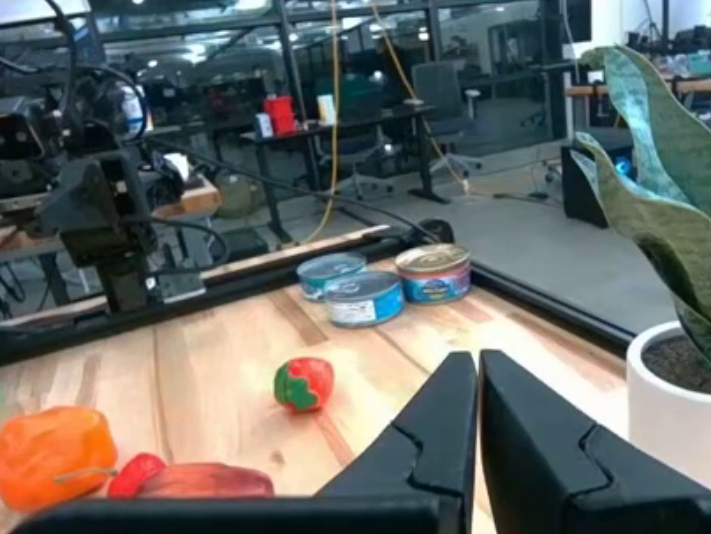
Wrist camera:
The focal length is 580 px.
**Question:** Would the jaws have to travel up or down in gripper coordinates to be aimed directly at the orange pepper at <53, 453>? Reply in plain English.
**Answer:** To aim directly at the orange pepper at <53, 453>, the end effector must shift, in its own frame, down.

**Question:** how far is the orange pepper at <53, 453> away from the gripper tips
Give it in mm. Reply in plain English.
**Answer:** The gap between the jaw tips and the orange pepper at <53, 453> is about 376 mm.

